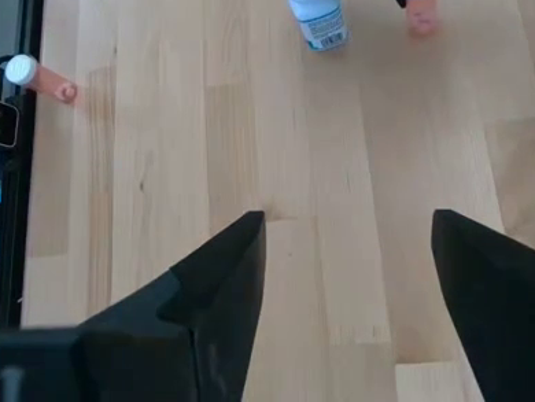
<question>If the camera rolled a half turn around its lens axis, which side of the image would the pink bottle at (26, 73) be on, right or left?</question>
<answer>right</answer>
<question>If the robot must leave behind whichever item appears nearer the bottom of the photo, which of the white-capped bottle at (316, 3) or the pink bottle at (26, 73) does it take?</question>
<answer>the white-capped bottle</answer>
<question>Turning the picture a quarter turn counterclockwise, is the pink bottle at (26, 73) then below or above the white-capped bottle at (316, 3)?</question>
<answer>below</answer>
